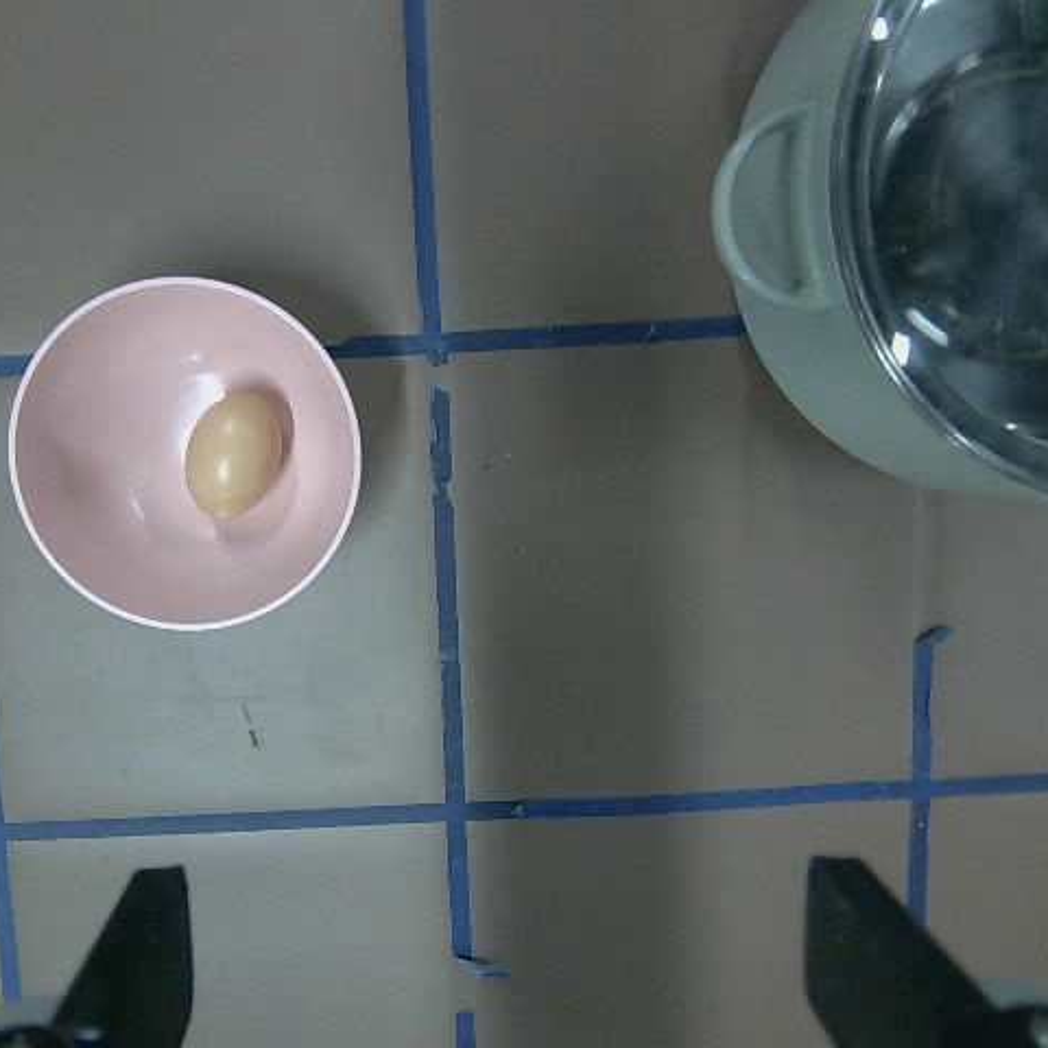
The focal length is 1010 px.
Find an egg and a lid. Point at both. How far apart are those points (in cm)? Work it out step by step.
Egg: pixel (239, 442), depth ≈ 45.6 cm
Lid: pixel (970, 110), depth ≈ 42.9 cm
Difference across the image ≈ 34.4 cm
Depth difference = 45.6 - 42.9 = 2.7 cm
Total distance = √(difference across the image² + depth difference²) = √(34.4² + 2.7²) = 34.5 cm
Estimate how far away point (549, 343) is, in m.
0.488
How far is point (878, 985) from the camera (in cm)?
12.3
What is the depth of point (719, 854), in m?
0.526
